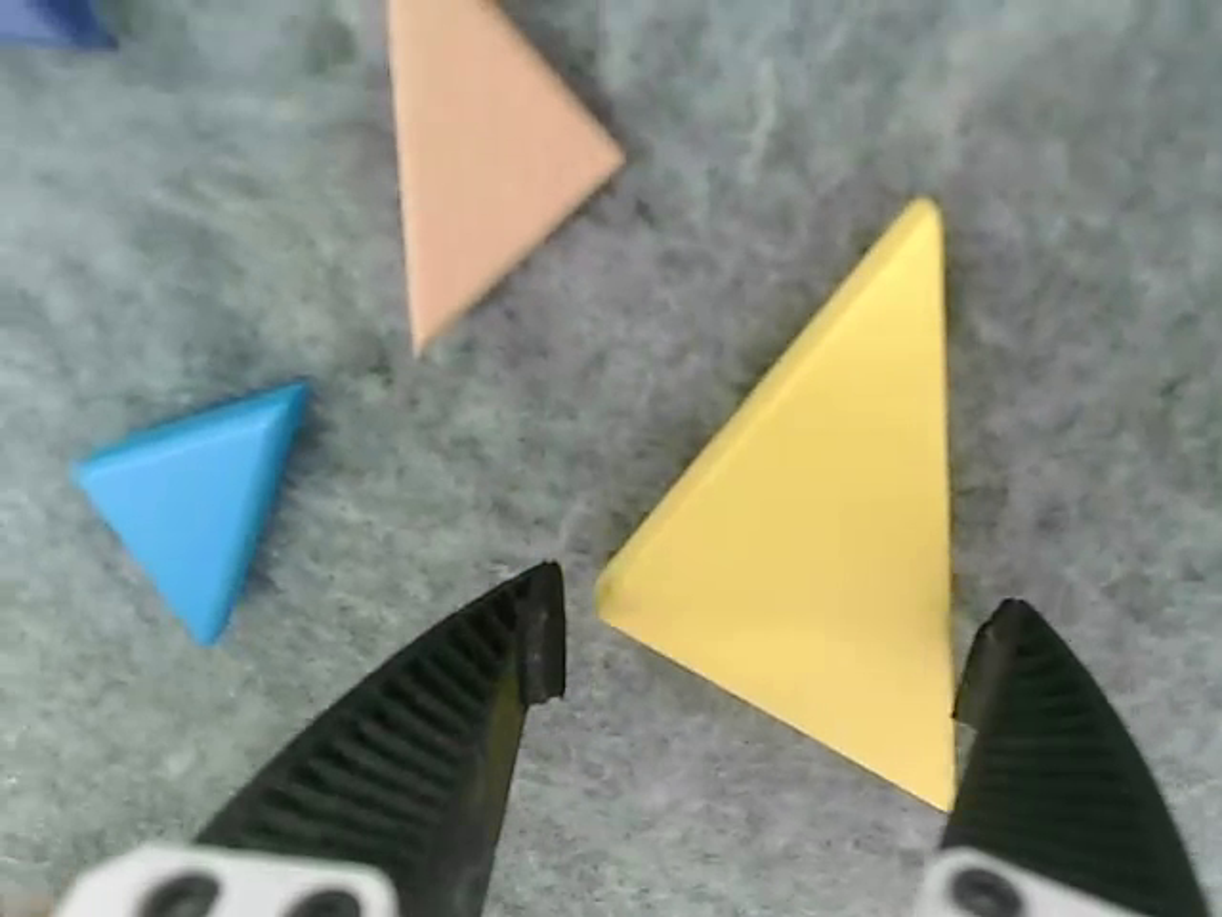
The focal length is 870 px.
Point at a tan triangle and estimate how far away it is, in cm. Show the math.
Location: (478, 153)
Edges: (399, 176), (626, 159)
Apparent size = √((626 − 399)² + (176 − 159)²) = 228 px
Real size ≈ 2.7 cm
Depth = focal length × real size / apparent size = 870 × 2.7 / 228 = 10.3 cm
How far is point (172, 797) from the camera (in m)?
0.162
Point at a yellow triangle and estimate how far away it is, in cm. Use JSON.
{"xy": [829, 543], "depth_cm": 12.3}
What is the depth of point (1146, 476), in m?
0.116
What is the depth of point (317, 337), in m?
0.116
